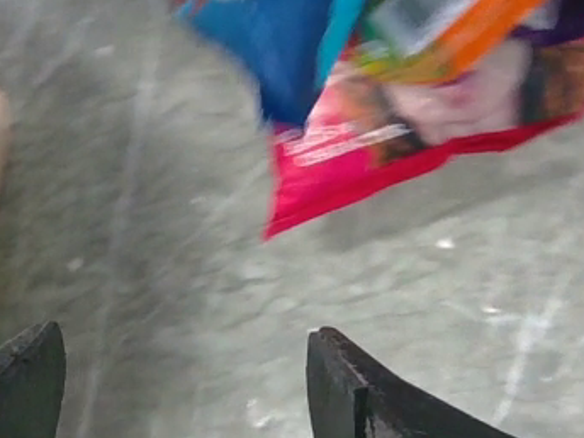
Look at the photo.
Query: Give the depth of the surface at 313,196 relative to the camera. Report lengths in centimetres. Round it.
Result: ~30 centimetres
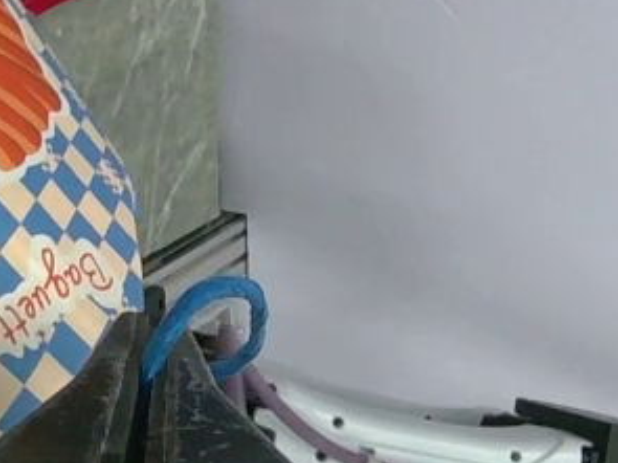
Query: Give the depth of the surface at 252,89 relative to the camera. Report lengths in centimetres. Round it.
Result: ~89 centimetres
